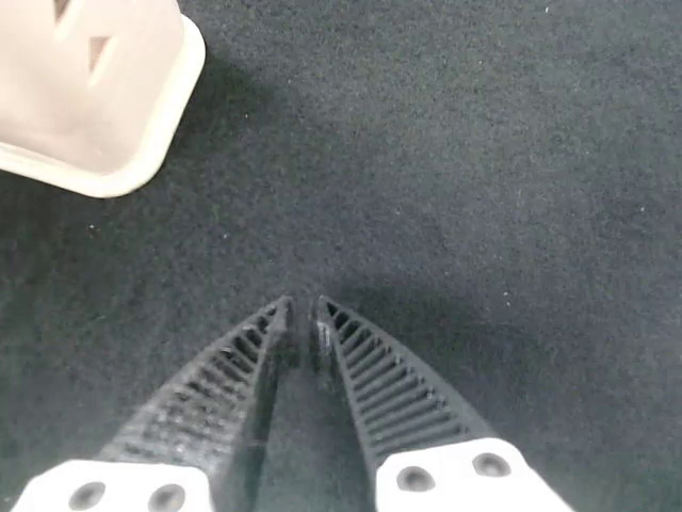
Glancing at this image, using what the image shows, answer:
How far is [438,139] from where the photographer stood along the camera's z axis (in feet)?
0.522

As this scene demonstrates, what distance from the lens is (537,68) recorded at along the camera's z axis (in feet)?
0.546

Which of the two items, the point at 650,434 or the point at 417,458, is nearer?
the point at 417,458

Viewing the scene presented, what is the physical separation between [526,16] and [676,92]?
5.7 cm

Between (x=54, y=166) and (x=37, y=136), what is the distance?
30 millimetres

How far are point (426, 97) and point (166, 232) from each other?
0.314ft

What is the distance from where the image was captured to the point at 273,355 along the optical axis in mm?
111

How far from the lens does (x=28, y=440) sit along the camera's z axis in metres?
0.134

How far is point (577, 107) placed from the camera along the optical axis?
0.534 feet

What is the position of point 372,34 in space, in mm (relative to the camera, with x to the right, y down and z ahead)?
(13, -75, 170)

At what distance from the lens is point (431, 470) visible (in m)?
0.076

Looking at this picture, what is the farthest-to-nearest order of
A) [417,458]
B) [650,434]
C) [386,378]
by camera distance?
[650,434], [386,378], [417,458]

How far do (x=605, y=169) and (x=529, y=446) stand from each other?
90 millimetres

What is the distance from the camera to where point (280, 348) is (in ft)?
0.381

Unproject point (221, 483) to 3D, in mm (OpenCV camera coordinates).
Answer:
(-18, 37, 77)

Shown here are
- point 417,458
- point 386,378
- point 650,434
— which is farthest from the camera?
point 650,434

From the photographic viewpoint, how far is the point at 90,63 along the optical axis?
11.2cm

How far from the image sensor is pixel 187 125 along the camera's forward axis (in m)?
0.160

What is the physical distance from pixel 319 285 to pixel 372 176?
39 millimetres

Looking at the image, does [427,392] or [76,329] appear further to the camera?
[76,329]

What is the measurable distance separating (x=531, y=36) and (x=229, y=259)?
0.423 ft

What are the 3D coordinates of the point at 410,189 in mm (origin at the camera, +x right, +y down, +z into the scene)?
(24, -19, 154)

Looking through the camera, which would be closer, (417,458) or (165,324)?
(417,458)
